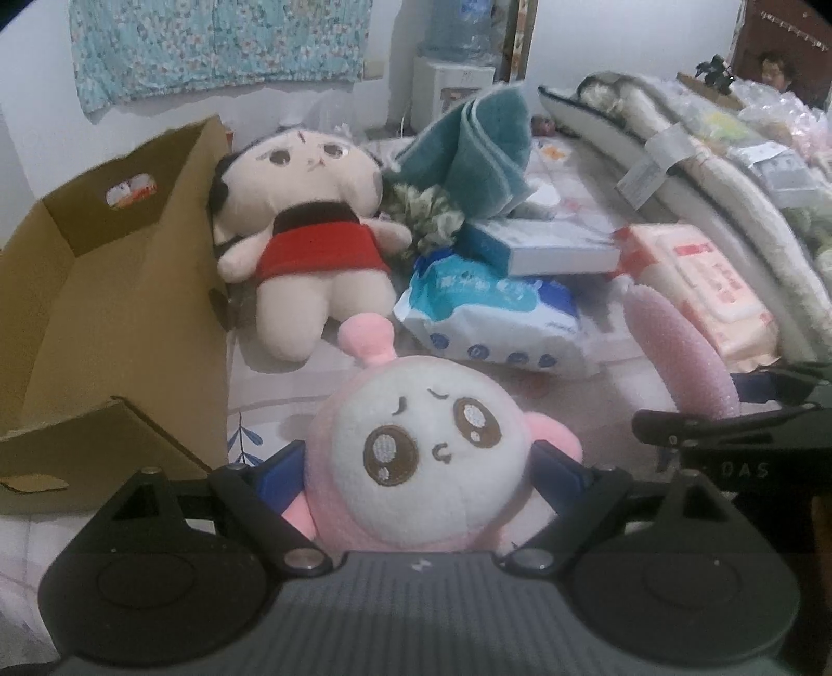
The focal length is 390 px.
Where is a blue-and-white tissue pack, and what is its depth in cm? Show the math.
Position in the image: (466, 313)
Edges: (405, 291), (582, 342)
Size in pixels = sqrt((582 - 405)^2 + (342 - 291)^2) = 184 px
True size: about 12.3 cm
Distance = focal length * true size / size in pixels = 390 * 12.3 / 184 = 26.1 cm
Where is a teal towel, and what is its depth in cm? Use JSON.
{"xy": [475, 151], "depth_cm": 26.3}
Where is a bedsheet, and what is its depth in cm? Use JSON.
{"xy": [275, 400], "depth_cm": 25.9}
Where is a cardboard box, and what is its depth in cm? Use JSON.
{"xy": [151, 372], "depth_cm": 15.7}
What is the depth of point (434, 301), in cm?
25.4
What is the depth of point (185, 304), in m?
0.218
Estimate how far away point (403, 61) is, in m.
1.342
